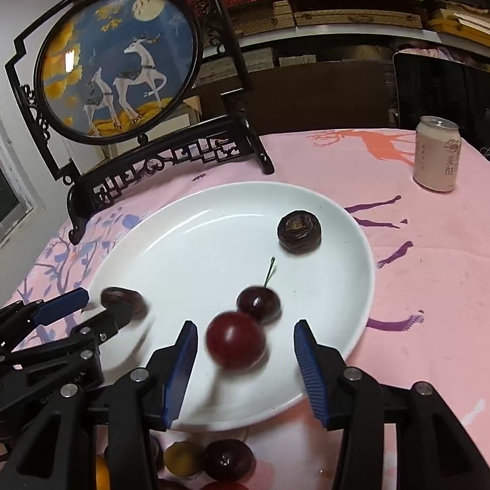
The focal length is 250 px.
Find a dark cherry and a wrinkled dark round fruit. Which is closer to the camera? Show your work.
Dark cherry: at (259, 305), depth ≈ 16.7 cm
Wrinkled dark round fruit: at (299, 232), depth ≈ 21.2 cm
Comparison: 16.7 < 21.2
Closer: dark cherry
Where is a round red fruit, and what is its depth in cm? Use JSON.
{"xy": [236, 344], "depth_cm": 13.7}
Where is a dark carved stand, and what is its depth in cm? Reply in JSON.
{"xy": [116, 71], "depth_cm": 27.6}
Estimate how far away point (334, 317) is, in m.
0.164
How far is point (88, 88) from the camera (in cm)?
27.8
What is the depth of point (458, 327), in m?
0.132
